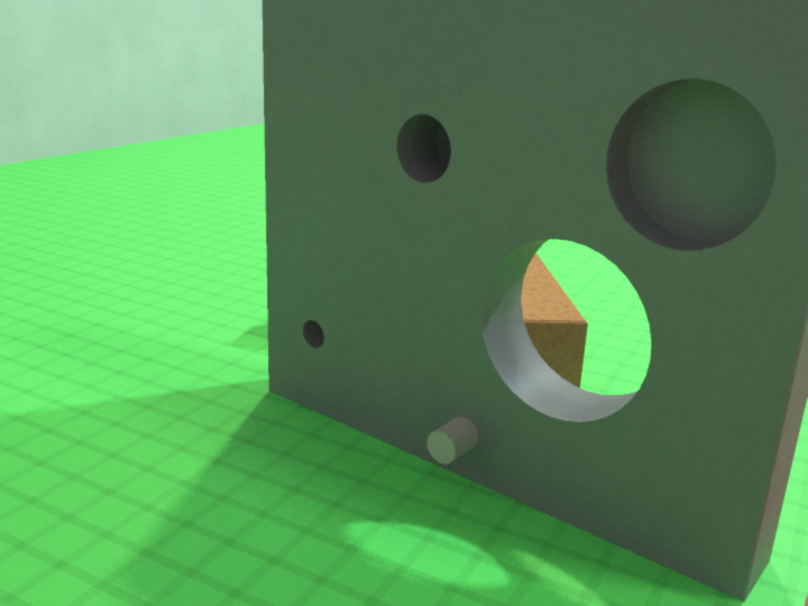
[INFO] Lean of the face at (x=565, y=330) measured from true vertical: 0°
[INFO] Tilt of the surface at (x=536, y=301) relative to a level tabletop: 0°
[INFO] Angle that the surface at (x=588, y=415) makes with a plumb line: 69°
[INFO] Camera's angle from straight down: 70°
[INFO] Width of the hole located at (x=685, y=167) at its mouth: 4 cm
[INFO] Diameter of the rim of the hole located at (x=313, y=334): 1 cm
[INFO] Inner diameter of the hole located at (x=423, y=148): 2 cm
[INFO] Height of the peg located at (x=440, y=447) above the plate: 1 cm
